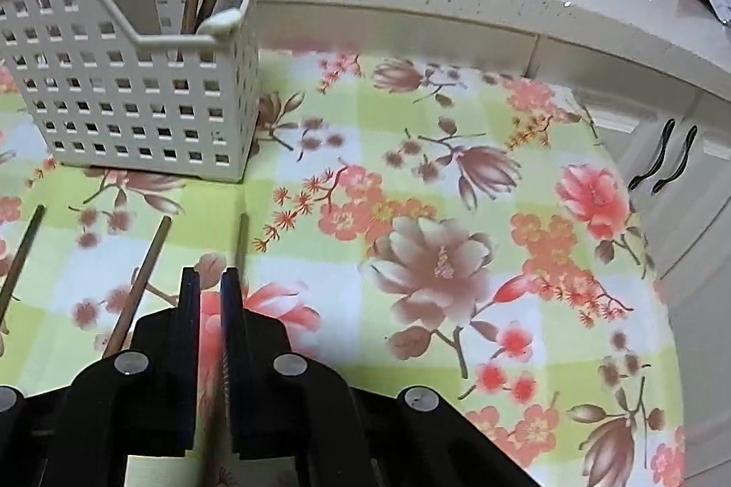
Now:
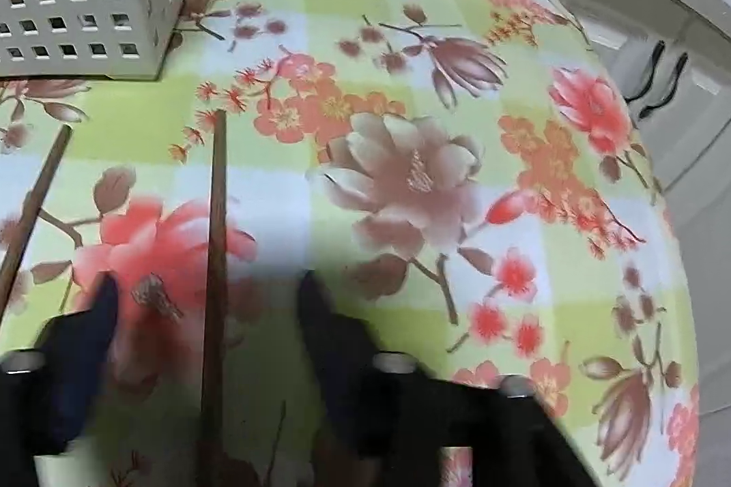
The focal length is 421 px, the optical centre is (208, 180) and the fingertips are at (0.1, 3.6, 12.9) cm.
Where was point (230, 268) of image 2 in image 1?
[300, 335]
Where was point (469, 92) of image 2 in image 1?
[488, 195]
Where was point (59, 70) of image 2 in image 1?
[157, 167]
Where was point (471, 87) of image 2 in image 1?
[490, 190]
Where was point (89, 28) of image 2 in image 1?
[192, 139]
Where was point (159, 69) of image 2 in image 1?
[242, 174]
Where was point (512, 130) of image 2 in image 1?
[521, 226]
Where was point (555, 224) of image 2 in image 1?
[552, 300]
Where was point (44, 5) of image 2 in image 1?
[155, 117]
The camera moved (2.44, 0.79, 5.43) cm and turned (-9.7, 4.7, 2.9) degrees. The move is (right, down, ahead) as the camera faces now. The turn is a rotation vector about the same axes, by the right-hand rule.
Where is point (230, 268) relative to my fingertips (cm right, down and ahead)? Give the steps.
In image 1: (300, 335)
Lens distortion: too large to triangulate
Depth ≈ 15.7 cm
Right of the camera = (x - centre x) × depth / focal length = (230 - 208) × 15.7 / 421 = 0.8 cm
Down from the camera = (y - centre y) × depth / focal length = (268 - 180) × 15.7 / 421 = 3.3 cm
From the fingertips = (right, down, depth) - fingertips = (0.8, 3.3, 15.7) - (0.1, 3.6, 12.9) = (0.7, -0.3, 2.8) cm
Is that point where the fingertips would close? no
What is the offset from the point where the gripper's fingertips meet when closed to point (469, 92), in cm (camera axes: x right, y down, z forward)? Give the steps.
In image 1: (488, 195)
Lens distortion: too large to triangulate
Depth ≈ 19.6 cm
Right of the camera ≈ 14.4 cm
Down from the camera ≈ -4.9 cm
From the fingertips = (right, down, depth) - fingertips = (14.4, -4.9, 19.6) - (0.1, 3.6, 12.9) = (14.3, -8.5, 6.7) cm
Is that point where the fingertips would close? no
